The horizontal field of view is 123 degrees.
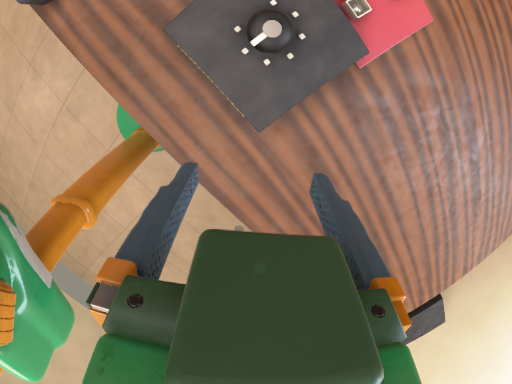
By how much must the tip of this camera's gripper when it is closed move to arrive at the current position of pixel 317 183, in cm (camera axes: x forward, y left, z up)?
(-1.4, -4.1, -0.4)

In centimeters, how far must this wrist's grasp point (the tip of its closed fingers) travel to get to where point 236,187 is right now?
29.8

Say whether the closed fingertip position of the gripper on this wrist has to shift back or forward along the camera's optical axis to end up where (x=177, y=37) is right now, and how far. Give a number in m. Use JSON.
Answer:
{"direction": "forward", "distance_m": 0.110}

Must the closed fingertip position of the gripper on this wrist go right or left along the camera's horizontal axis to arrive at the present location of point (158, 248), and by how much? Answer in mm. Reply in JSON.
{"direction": "left", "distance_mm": 40}

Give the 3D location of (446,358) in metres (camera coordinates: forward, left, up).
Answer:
(0.878, -1.178, -1.030)

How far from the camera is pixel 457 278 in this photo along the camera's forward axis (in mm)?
717

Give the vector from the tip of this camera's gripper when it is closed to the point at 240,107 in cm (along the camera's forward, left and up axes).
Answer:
(17.0, 2.2, 11.5)

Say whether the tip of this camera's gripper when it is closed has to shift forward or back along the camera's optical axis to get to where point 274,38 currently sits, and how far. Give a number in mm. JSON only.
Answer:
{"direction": "forward", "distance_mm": 92}

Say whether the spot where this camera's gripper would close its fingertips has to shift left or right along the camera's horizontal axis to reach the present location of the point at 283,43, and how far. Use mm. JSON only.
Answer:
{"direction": "right", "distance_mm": 36}

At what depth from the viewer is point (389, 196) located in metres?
0.48

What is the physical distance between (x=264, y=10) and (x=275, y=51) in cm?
6.0

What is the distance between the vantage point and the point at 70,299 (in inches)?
85.89

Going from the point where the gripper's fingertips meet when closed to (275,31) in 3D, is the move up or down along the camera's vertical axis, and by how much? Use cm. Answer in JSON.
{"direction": "up", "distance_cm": 19.1}

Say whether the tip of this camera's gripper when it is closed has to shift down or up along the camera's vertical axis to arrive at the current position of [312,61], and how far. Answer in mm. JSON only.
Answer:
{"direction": "up", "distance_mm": 179}

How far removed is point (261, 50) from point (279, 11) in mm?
60

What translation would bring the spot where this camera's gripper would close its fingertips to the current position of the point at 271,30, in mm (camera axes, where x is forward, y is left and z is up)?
(83, -20, 192)

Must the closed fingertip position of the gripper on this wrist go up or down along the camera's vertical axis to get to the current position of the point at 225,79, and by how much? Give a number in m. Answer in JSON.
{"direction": "up", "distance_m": 0.152}

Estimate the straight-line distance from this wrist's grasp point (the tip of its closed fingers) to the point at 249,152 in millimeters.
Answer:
266

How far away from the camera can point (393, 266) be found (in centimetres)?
61.8

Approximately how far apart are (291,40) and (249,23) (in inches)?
2.36
